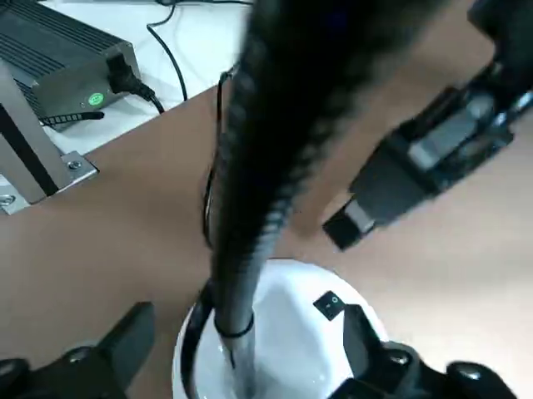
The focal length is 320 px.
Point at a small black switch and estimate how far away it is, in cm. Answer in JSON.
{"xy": [328, 306], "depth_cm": 22.1}
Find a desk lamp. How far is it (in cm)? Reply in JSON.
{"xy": [308, 357], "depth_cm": 20.2}
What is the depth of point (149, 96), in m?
0.39
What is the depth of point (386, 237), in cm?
28.2
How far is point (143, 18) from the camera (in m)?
0.56
